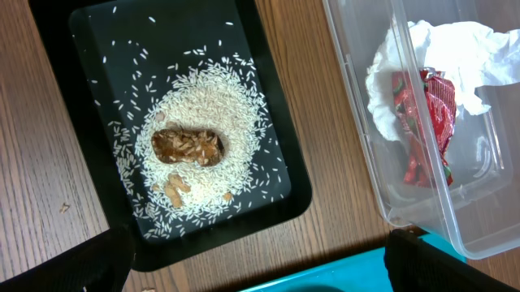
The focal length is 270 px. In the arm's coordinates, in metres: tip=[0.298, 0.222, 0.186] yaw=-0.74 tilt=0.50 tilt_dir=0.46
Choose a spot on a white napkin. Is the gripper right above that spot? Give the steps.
White napkin: at (459, 48)
Going straight down, the gripper lands at: (224, 179)
Offset right in the image: about 0.260 m
Offset up in the image: about 0.150 m
Image right, in the arm's axes = (cos(yaw), sin(yaw)) = (cos(-0.74), sin(-0.74)) = (0.738, -0.674)
Image up, in the arm's axes = (-sin(yaw), cos(yaw)) = (0.674, 0.738)
Move = offset right * image right + offset up * image up = 0.260 * (0.738, -0.674) + 0.150 * (0.674, 0.738) = (0.293, -0.065) m
Goal = tip + move = (0.298, 0.222) + (0.293, -0.065) = (0.591, 0.157) m
Distance to move = sqrt(0.293^2 + (-0.065)^2) = 0.300 m
Lined up (within 0.02 m)? 0.300 >= 0.02, so no
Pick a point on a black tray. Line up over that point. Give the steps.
Black tray: at (82, 17)
Going straight down, the gripper lands at: (224, 179)
Offset right in the image: about -0.141 m
Offset up in the image: about 0.161 m
Image right, in the arm's axes = (cos(yaw), sin(yaw)) = (cos(-0.74), sin(-0.74)) = (0.738, -0.674)
Image up, in the arm's axes = (-sin(yaw), cos(yaw)) = (0.674, 0.738)
Move = offset right * image right + offset up * image up = -0.141 * (0.738, -0.674) + 0.161 * (0.674, 0.738) = (0.004, 0.214) m
Goal = tip + move = (0.298, 0.222) + (0.004, 0.214) = (0.302, 0.436) m
Distance to move = sqrt(0.004^2 + 0.214^2) = 0.214 m
Lined up to begin with (within 0.02 m)? 0.214 >= 0.02, so no
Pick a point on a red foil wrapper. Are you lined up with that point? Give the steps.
Red foil wrapper: at (439, 88)
Going straight down, the gripper lands at: (224, 179)
Offset right in the image: about 0.208 m
Offset up in the image: about 0.095 m
Image right, in the arm's axes = (cos(yaw), sin(yaw)) = (cos(-0.74), sin(-0.74)) = (0.738, -0.674)
Image up, in the arm's axes = (-sin(yaw), cos(yaw)) = (0.674, 0.738)
Move = offset right * image right + offset up * image up = 0.208 * (0.738, -0.674) + 0.095 * (0.674, 0.738) = (0.218, -0.070) m
Goal = tip + move = (0.298, 0.222) + (0.218, -0.070) = (0.516, 0.152) m
Distance to move = sqrt(0.218^2 + (-0.070)^2) = 0.229 m
Lined up (within 0.02 m)? 0.229 >= 0.02, so no
